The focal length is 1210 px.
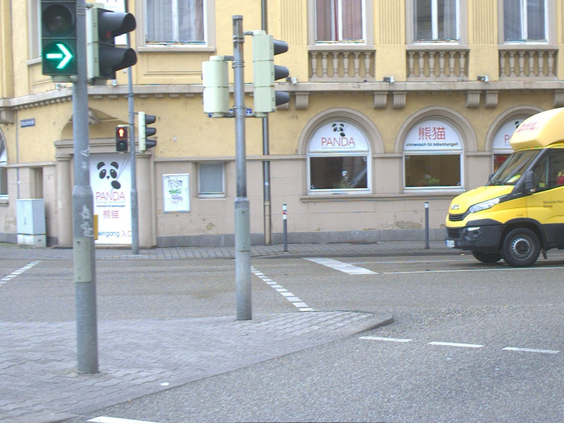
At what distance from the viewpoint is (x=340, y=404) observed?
837cm

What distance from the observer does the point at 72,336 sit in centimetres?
1139

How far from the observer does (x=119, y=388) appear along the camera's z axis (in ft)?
29.1

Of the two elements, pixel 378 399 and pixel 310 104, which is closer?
pixel 378 399

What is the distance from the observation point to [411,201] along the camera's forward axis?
94.7ft

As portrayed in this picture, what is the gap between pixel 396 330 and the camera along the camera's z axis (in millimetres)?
12123

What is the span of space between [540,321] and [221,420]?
618 centimetres

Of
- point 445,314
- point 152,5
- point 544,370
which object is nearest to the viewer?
point 544,370

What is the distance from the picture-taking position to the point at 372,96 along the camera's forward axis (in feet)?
94.0

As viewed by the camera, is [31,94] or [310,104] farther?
[31,94]

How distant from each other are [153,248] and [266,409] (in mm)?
19748

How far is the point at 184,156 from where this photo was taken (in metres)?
28.2

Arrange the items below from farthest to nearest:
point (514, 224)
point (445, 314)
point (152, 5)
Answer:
point (152, 5)
point (514, 224)
point (445, 314)

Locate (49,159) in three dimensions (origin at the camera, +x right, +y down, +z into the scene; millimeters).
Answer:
(-5823, -1303, 30330)

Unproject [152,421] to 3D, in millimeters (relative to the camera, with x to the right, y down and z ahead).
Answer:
(-825, 1325, 7709)

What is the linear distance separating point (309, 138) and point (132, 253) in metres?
5.06

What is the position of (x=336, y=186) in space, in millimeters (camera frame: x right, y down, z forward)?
(1609, -736, 35634)

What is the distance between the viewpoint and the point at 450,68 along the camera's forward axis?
28.8 meters

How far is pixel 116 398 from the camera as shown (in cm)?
849

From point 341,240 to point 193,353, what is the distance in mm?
18322

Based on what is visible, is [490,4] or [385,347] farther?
[490,4]

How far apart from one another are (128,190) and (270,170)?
345cm

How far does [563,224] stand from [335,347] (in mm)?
10820
